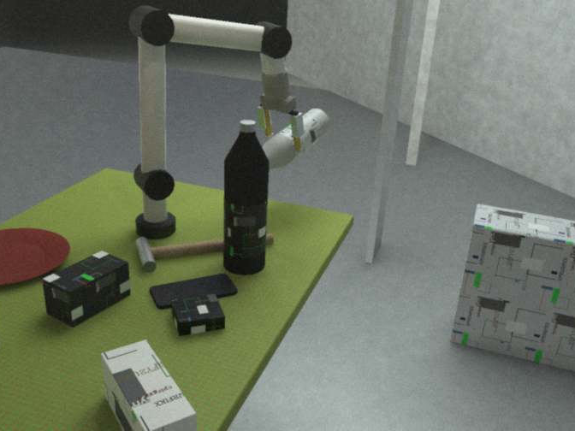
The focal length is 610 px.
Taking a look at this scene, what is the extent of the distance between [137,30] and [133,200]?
496mm

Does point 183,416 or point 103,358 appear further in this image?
point 103,358

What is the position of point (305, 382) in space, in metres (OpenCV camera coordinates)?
(0.054, 0.517, 1.873)

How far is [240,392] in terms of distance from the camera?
0.930 metres

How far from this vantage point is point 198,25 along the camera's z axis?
123.4 centimetres

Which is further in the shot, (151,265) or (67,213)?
(67,213)

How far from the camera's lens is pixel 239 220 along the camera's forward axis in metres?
1.194

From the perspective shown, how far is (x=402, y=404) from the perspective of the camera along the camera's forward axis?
180.5 cm

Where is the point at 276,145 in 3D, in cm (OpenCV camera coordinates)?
(-2.5, -16.6, 144.7)

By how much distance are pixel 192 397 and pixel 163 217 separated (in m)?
0.550

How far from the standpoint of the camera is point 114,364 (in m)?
0.853

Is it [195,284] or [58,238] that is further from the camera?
[58,238]

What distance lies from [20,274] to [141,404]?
1.770ft

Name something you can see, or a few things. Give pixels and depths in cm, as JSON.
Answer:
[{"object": "plate", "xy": [4, 256], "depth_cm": 125.5}, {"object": "hammer", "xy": [178, 250], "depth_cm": 128.8}, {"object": "bottle", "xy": [246, 203], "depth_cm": 117.8}]

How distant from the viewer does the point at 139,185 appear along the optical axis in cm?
134.2

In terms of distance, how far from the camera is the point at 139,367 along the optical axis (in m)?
0.850

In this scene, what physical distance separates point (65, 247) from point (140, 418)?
62.4 cm

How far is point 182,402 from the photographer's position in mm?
792
